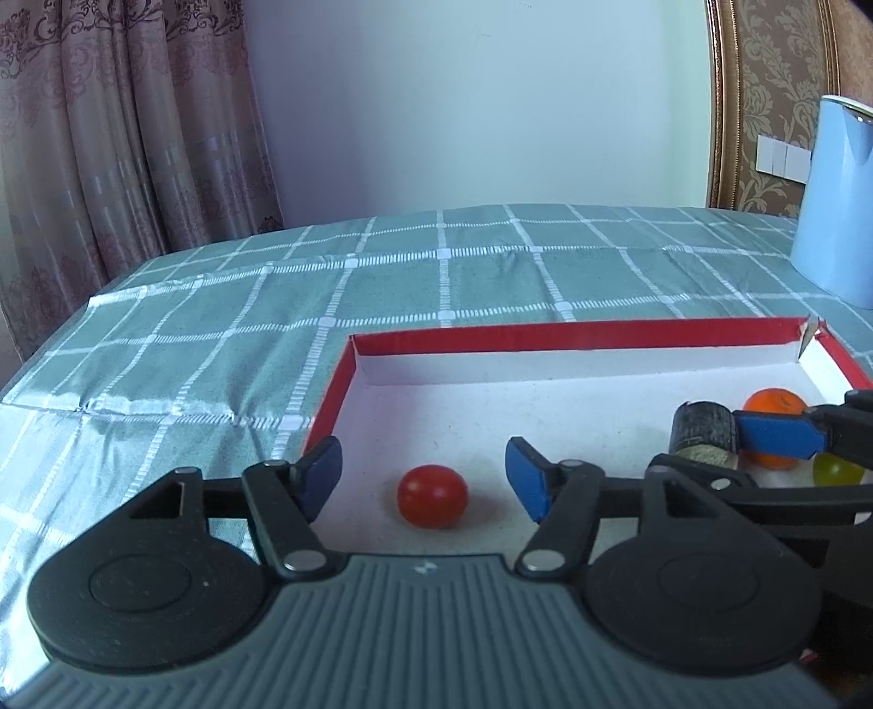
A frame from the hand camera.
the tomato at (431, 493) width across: 0.028 meters
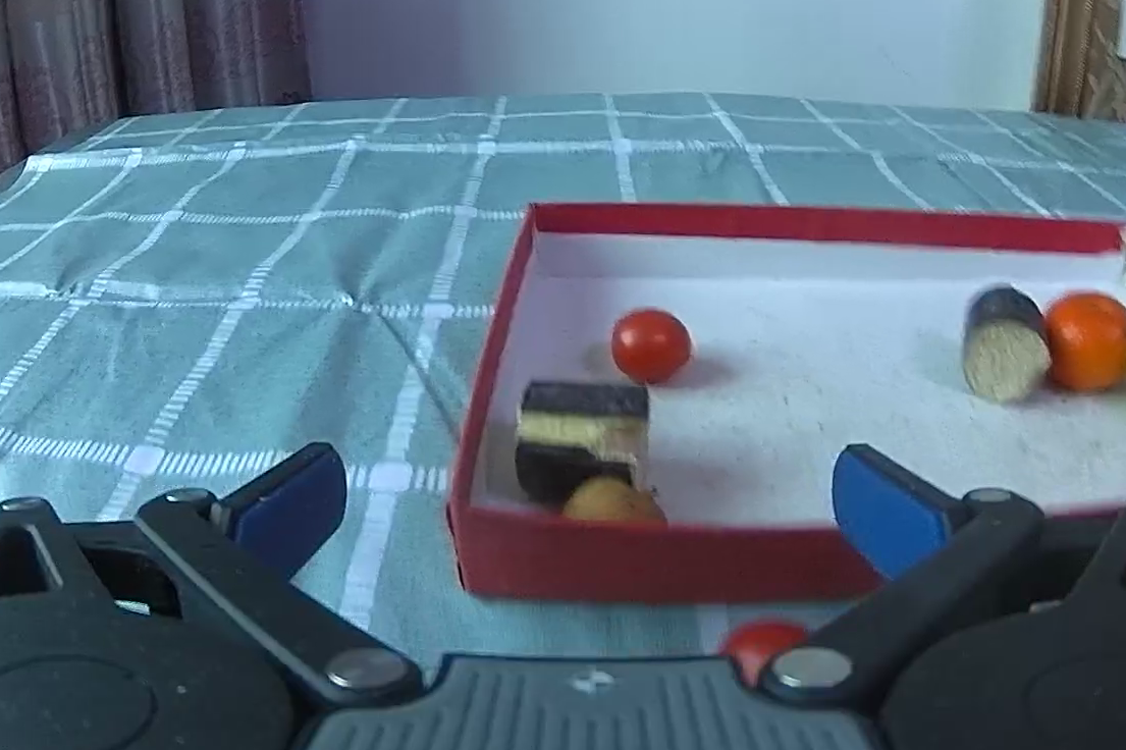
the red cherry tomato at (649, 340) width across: 0.028 meters
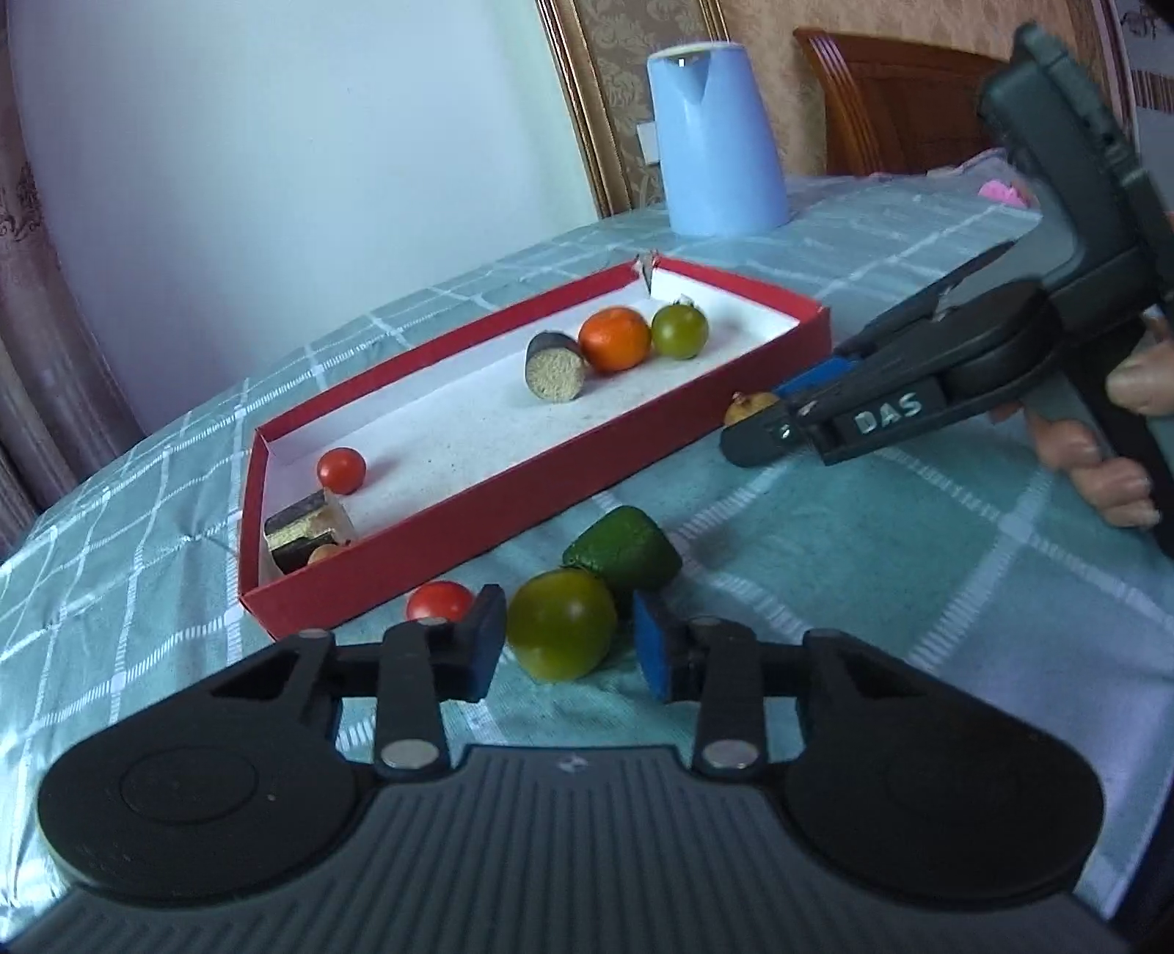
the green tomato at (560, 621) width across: 0.030 meters
